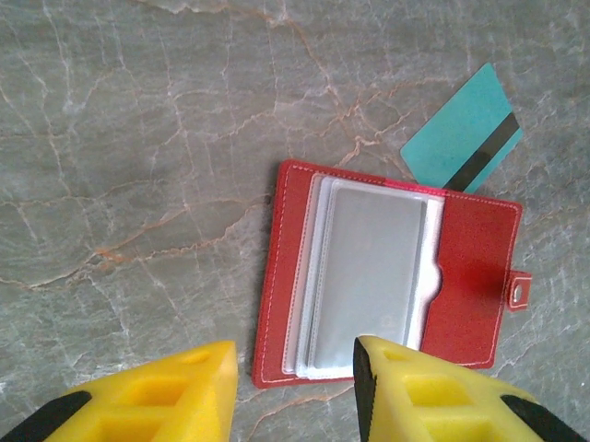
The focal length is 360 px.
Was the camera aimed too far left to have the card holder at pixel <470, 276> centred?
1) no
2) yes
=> 2)
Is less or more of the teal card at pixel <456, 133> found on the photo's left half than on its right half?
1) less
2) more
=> 1)
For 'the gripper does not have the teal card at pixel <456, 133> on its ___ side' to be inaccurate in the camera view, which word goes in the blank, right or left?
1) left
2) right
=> 2)
